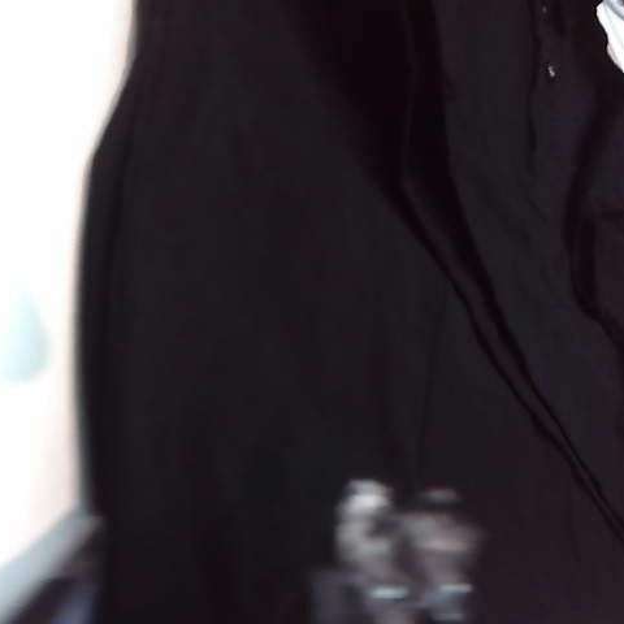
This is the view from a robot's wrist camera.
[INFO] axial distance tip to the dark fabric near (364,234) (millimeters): 113
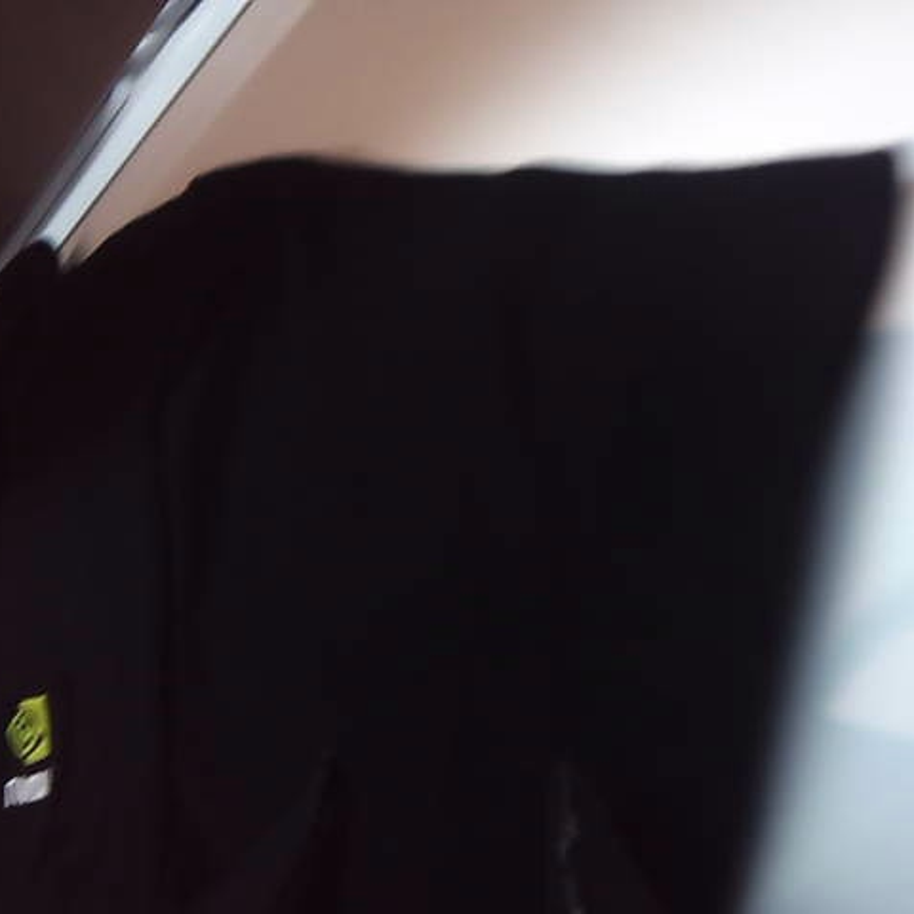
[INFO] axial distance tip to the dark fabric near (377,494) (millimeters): 72
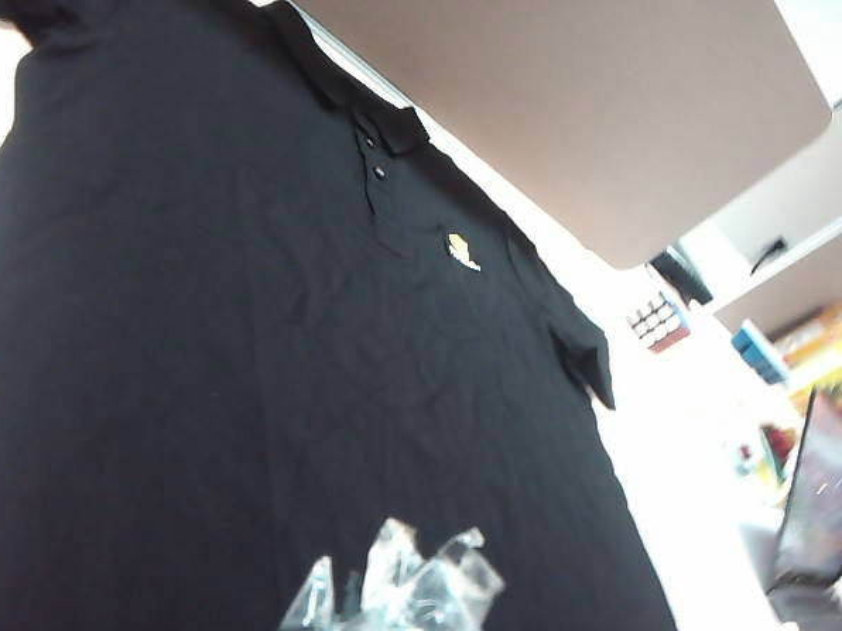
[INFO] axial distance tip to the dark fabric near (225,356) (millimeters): 181
